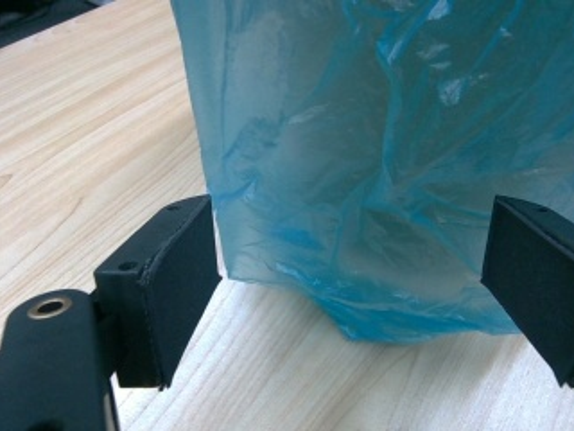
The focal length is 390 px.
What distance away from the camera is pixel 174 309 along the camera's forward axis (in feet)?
0.273

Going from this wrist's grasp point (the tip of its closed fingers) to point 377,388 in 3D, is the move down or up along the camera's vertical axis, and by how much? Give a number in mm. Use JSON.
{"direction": "down", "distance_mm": 76}

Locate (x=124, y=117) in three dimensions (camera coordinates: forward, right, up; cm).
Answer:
(32.7, -13.0, 7.9)

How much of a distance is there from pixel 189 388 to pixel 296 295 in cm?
7.0

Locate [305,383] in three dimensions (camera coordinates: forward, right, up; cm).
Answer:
(18.9, 1.0, -8.2)

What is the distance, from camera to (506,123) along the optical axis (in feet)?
0.369

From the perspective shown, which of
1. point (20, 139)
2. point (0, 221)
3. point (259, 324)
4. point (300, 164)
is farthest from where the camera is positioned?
point (20, 139)

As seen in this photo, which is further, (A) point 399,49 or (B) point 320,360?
(B) point 320,360

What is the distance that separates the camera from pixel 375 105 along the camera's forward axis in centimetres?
12.0

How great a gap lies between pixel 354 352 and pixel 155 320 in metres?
0.143

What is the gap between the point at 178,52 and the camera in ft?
1.259

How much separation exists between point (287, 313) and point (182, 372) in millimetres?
60

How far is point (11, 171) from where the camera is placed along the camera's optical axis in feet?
0.973

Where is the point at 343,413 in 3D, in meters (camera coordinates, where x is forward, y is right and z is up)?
(0.179, 0.027, -0.092)

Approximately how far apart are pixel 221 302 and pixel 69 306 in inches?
6.00

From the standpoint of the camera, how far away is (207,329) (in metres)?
0.210

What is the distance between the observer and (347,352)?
196 mm

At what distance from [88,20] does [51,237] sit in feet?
0.968

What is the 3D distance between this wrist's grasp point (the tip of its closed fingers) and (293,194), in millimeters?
44

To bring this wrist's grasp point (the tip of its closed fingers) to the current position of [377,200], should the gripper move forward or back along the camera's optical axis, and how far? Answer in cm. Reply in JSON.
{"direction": "forward", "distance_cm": 2.7}

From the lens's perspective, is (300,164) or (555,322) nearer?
(555,322)

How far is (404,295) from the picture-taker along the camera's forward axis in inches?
6.60

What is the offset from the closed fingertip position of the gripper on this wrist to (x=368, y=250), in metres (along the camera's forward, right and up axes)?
(0.044, 0.014, -0.007)

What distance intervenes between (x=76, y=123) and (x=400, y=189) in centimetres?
29.1

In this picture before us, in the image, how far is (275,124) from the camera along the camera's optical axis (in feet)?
0.443

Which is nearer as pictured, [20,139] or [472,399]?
[472,399]

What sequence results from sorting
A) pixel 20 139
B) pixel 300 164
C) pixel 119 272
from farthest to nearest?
pixel 20 139 → pixel 300 164 → pixel 119 272
